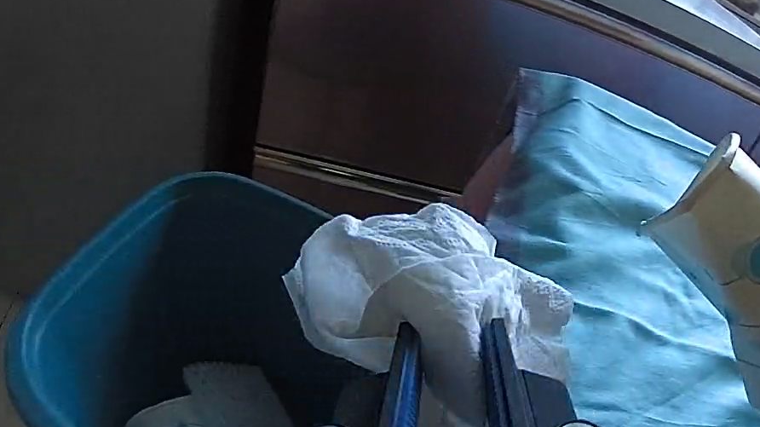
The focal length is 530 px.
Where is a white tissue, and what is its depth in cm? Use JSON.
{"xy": [426, 270], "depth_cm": 12.1}
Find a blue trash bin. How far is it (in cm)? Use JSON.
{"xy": [180, 282], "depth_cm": 31.9}
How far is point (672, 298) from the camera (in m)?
0.277
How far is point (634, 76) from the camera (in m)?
0.655
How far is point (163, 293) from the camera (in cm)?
30.8
